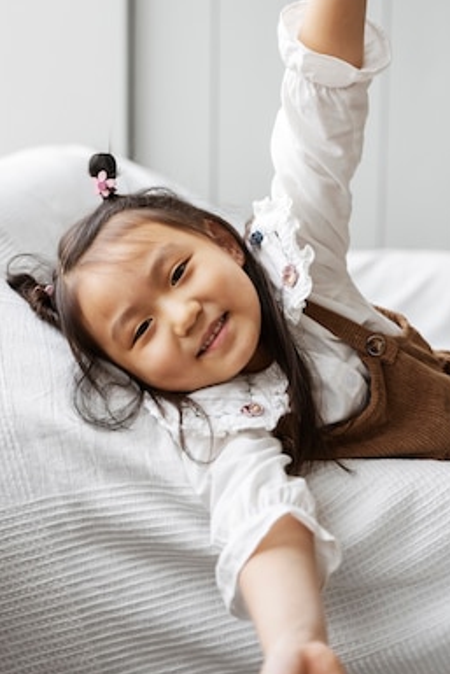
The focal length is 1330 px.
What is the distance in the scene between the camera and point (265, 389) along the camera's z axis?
1.14 metres

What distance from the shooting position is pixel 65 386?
1086 mm

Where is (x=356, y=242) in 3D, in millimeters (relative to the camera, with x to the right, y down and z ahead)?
(274, -197, 2754)

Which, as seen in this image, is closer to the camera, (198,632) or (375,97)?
(198,632)

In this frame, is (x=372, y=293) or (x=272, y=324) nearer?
(x=272, y=324)

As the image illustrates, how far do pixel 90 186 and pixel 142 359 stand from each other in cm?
63

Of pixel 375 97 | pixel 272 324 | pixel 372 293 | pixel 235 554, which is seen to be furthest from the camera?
pixel 375 97

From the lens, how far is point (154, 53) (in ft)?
8.84

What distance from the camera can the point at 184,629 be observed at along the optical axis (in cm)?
103

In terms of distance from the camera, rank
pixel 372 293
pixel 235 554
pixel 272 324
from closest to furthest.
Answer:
pixel 235 554 < pixel 272 324 < pixel 372 293

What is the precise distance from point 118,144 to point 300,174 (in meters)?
1.52

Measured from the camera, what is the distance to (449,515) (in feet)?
3.52

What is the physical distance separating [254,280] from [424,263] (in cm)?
99

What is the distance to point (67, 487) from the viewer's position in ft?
3.33

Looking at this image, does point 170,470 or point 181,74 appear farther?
point 181,74

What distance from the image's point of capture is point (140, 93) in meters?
2.72

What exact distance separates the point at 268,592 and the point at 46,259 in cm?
58

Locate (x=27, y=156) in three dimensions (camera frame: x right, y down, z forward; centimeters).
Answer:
(-26, -24, 176)

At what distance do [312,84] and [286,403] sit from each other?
11.7 inches

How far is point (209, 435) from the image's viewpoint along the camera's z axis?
1.08 m

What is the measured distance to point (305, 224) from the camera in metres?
1.25

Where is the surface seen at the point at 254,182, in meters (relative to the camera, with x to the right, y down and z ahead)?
(0.06, -0.32, 2.74)

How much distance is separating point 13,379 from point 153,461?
129 mm
